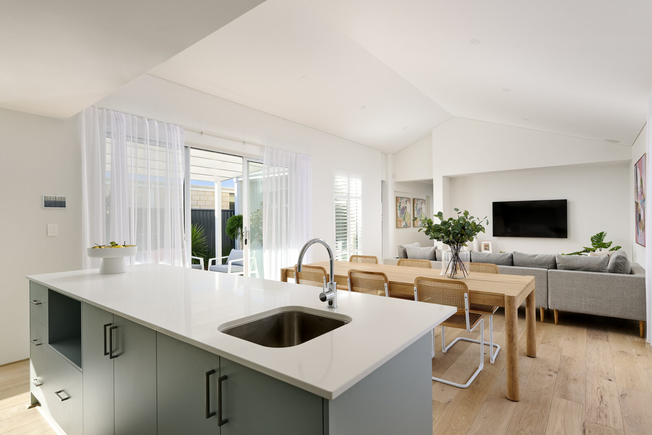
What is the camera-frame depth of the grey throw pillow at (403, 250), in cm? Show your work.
Opposite edges: (397, 249), (420, 245)
Real span across the view ≈ 34.6 cm
Apparent span = √((420 - 397)² + (249 - 245)²) = 23 px
Focal length ≈ 350 px
Distance from the camera = focal length · real span / apparent span = 350 · 34.6 / 23 = 526.5 cm
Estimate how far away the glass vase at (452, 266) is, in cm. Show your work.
Opposite edges: (441, 263), (470, 263)
Real span across the view ≈ 24.4 cm
Apparent span = 470 - 441 = 29 px
Distance from the camera = focal length · real span / apparent span = 350 · 24.4 / 29 = 294.5 cm
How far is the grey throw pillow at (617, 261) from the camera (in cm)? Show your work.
Opposite edges: (620, 249), (620, 273)
Real span across the view ≈ 25.1 cm
Apparent span = 273 - 249 = 24 px
Distance from the camera = focal length · real span / apparent span = 350 · 25.1 / 24 = 366.0 cm
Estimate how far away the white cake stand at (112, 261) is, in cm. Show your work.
Opposite edges: (87, 254), (137, 252)
Real span across the view ≈ 34.2 cm
Apparent span = √((137 - 87)² + (254 - 252)²) = 50 px
Distance from the camera = focal length · real span / apparent span = 350 · 34.2 / 50 = 239.4 cm
